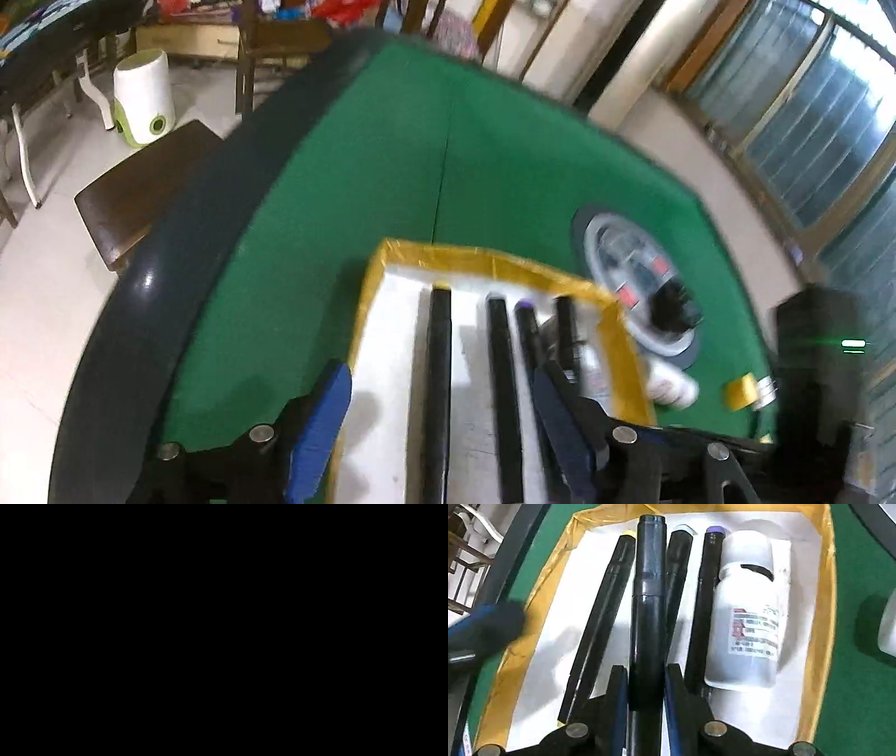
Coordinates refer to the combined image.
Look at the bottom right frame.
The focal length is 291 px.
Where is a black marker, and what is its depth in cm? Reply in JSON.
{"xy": [647, 609], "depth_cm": 12.4}
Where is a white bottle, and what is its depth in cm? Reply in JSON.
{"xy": [746, 618], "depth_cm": 12.8}
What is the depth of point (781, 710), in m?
0.13
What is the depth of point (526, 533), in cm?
31.3
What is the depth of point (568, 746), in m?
0.07
